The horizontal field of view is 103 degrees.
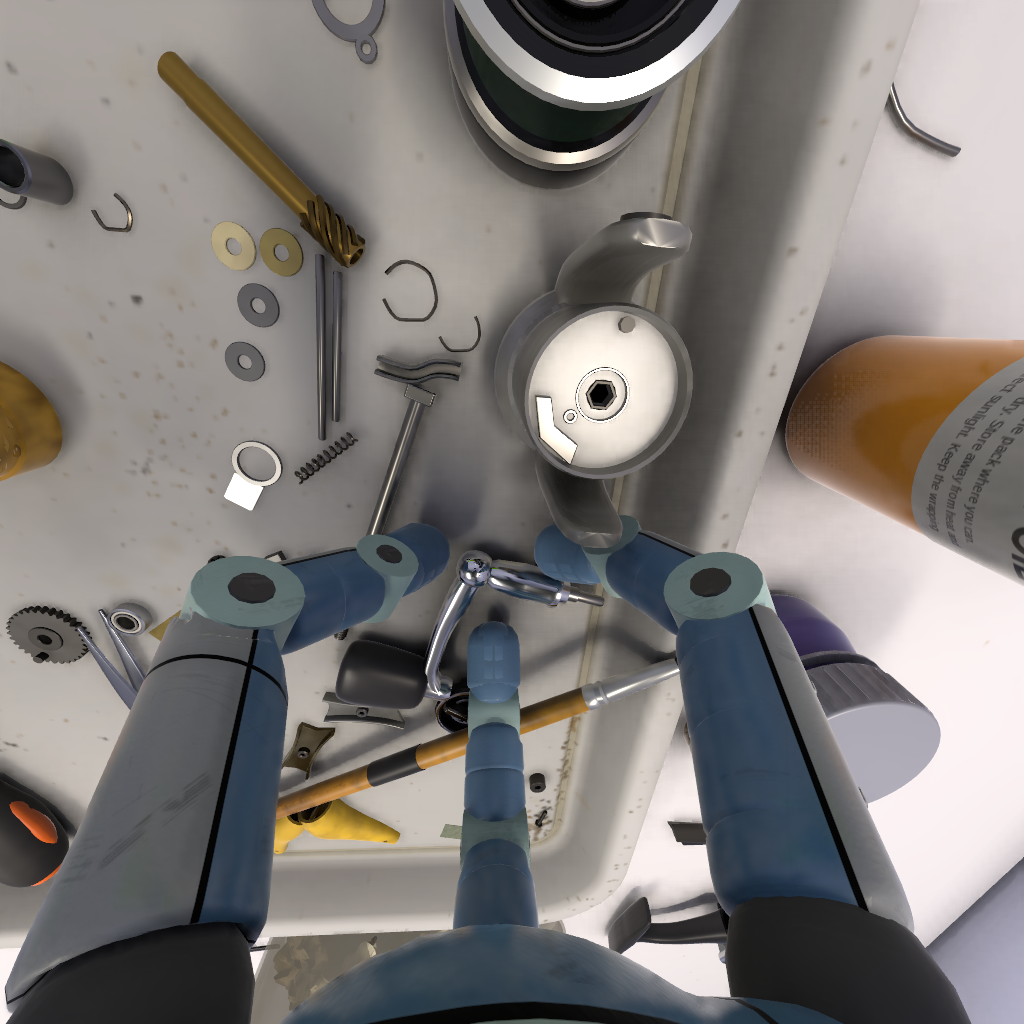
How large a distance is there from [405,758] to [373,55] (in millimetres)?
206

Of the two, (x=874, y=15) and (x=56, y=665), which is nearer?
(x=874, y=15)

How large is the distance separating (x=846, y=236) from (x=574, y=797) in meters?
0.243

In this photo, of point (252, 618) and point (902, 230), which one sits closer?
point (252, 618)

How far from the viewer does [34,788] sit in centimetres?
18.1

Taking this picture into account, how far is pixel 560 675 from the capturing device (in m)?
0.168

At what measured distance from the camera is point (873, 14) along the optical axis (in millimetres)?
73

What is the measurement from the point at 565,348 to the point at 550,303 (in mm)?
26

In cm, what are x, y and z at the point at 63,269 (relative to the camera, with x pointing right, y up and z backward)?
(-11.1, 6.0, -10.0)

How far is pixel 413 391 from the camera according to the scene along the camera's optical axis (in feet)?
0.364

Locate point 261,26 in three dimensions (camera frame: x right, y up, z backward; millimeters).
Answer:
(-52, 101, -84)

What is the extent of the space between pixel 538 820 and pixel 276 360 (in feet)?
0.773

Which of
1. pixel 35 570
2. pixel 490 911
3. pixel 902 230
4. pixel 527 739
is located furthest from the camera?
pixel 527 739

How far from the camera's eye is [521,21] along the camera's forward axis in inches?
2.17

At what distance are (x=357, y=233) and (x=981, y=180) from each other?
161 millimetres

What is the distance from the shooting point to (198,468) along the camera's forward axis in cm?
12.3

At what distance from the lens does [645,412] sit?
0.301 ft

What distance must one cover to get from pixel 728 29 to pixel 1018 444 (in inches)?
4.06

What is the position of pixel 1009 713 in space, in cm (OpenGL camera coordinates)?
(24.4, -9.9, -19.9)

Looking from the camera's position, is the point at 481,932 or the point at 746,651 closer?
the point at 481,932

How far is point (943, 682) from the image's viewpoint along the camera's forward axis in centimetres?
18.7

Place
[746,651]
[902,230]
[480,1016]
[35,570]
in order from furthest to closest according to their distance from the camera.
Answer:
[35,570] > [902,230] > [746,651] > [480,1016]

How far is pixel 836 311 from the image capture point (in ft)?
0.383
